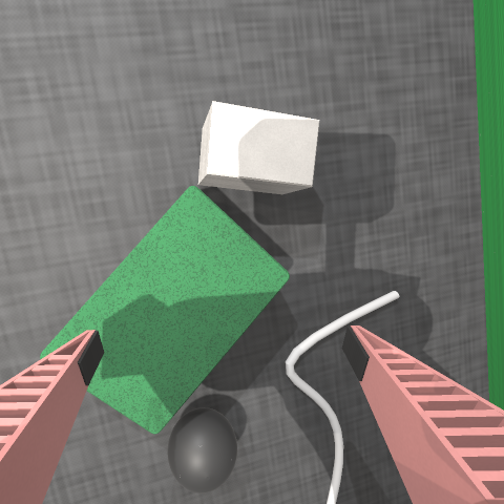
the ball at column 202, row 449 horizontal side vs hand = left
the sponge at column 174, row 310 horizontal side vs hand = left
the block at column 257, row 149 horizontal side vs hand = right
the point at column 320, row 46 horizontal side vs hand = right
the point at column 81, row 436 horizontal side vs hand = left
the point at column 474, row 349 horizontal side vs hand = right
